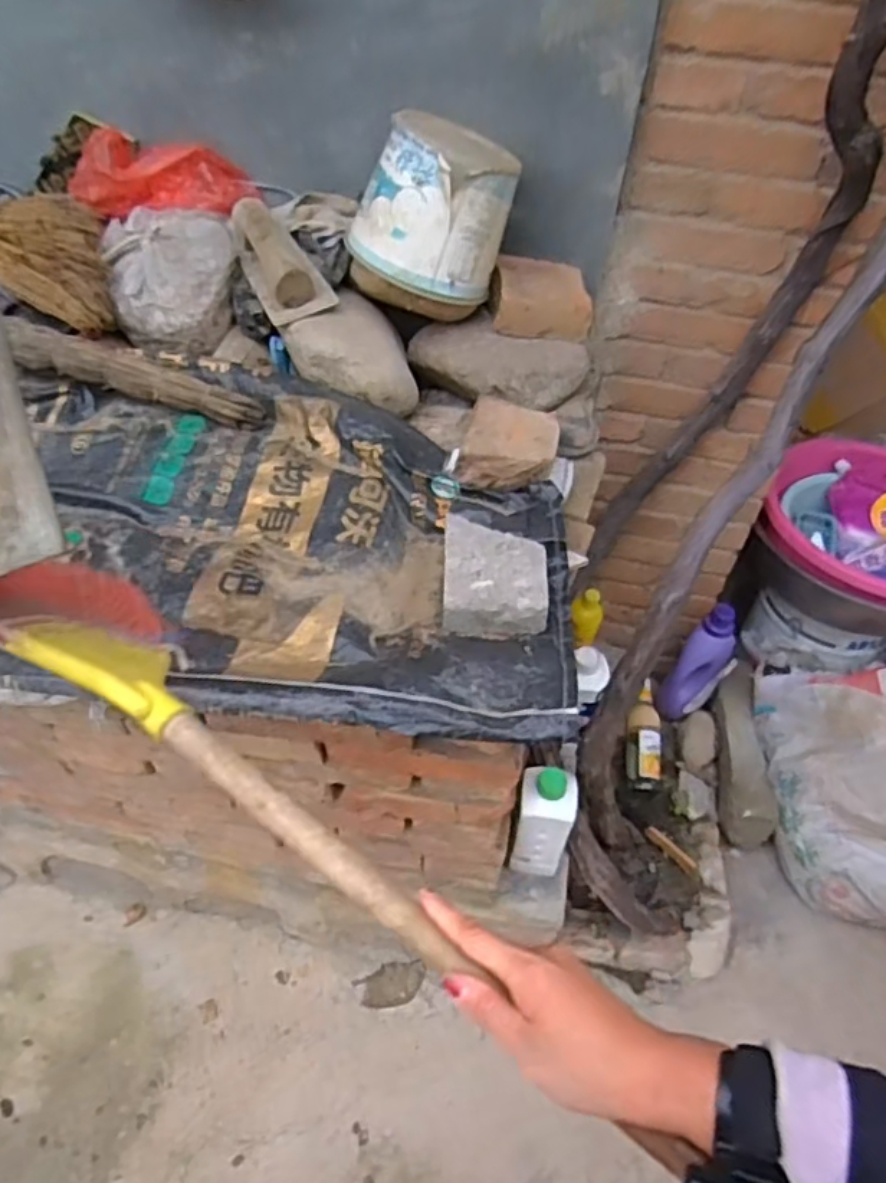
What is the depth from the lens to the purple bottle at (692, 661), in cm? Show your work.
Edges: (733, 608), (666, 720)
Real size parallel to the image plane ≈ 26.7 cm
Apparent size = sqrt((733 - 666)^2 + (720 - 608)^2) = 131 px
Focal length ≈ 810 px
Distance = focal length * real size / apparent size = 810 * 26.7 / 131 = 165.1 cm
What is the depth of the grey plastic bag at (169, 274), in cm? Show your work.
Edges: (175, 209), (175, 354)
Real size parallel to the image plane ≈ 19.7 cm
Apparent size = 354 - 209 = 145 px
Distance = focal length * real size / apparent size = 810 * 19.7 / 145 = 110.0 cm
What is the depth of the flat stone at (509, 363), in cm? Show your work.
Edges: (411, 339), (581, 388)
Real size parallel to the image plane ≈ 24.4 cm
Apparent size = sqrt((581 - 411)^2 + (388 - 339)^2) = 177 px
Distance = focal length * real size / apparent size = 810 * 24.4 / 177 = 111.7 cm
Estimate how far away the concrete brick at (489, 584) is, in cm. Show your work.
Edges: (459, 515), (459, 636)
Real size parallel to the image plane ≈ 13.3 cm
Apparent size = 636 - 515 = 121 px
Distance = focal length * real size / apparent size = 810 * 13.3 / 121 = 89.0 cm
